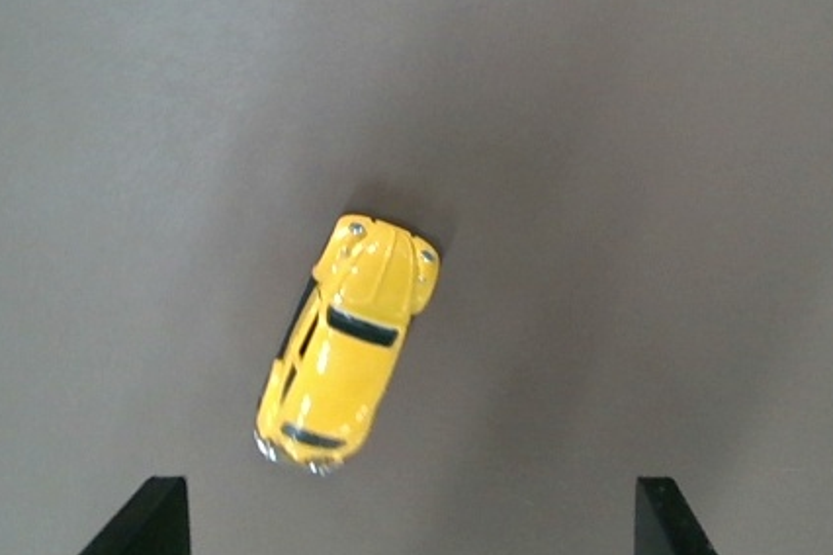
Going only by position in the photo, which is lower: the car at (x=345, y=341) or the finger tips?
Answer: the finger tips
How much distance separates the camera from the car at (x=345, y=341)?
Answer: about 29.8 centimeters
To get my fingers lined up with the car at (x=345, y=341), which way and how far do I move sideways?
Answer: 3.6 centimeters to the left
